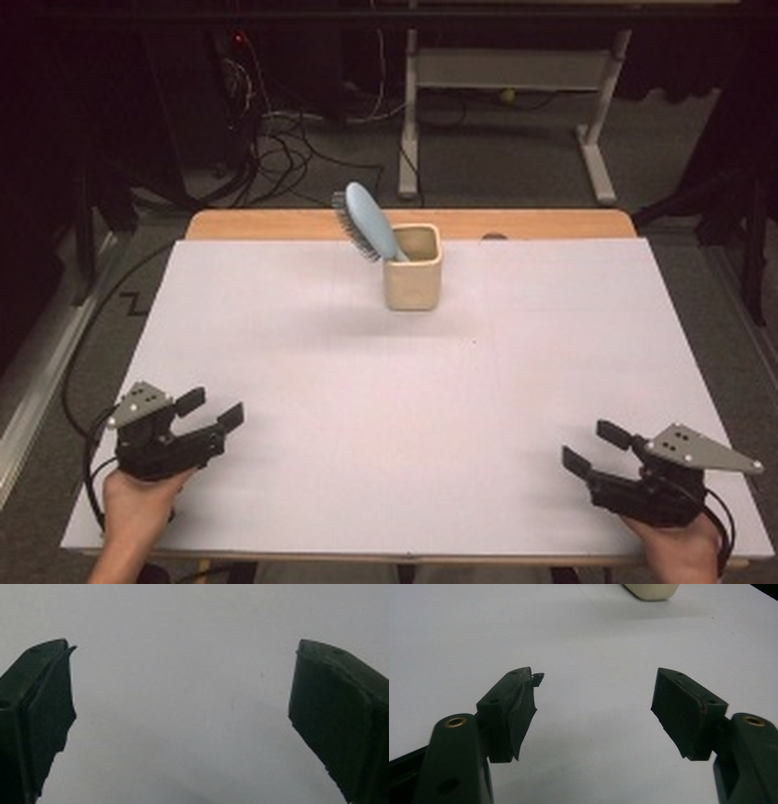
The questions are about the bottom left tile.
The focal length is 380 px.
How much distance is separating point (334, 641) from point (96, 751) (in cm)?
12.1

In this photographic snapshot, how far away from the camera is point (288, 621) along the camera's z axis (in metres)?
0.196

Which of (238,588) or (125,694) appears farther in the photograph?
(238,588)

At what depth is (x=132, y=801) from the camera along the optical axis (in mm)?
140

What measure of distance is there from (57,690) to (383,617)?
0.552ft

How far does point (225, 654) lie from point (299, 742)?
0.182ft

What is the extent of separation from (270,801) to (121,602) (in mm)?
140

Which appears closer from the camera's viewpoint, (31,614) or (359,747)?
(359,747)

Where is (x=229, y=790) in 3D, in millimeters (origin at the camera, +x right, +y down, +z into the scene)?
(12, 34, 141)

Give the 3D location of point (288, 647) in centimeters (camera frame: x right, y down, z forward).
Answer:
(4.4, -2.3, 18.5)

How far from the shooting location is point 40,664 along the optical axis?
0.082 metres

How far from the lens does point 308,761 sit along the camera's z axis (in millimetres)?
147

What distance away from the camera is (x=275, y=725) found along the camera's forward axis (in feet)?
0.516

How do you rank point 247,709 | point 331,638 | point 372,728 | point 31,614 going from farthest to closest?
point 31,614 > point 331,638 > point 247,709 > point 372,728

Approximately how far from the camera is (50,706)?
0.268ft

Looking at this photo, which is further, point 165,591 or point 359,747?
point 165,591

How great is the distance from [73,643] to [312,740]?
142 mm

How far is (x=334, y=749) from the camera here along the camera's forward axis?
0.089 m

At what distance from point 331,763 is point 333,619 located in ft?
0.404

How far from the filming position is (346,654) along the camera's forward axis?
95 millimetres

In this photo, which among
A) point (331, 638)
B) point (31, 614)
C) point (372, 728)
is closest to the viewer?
point (372, 728)

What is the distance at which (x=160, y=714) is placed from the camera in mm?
163

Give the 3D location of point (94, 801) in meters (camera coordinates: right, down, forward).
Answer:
(-0.037, 0.040, 0.140)
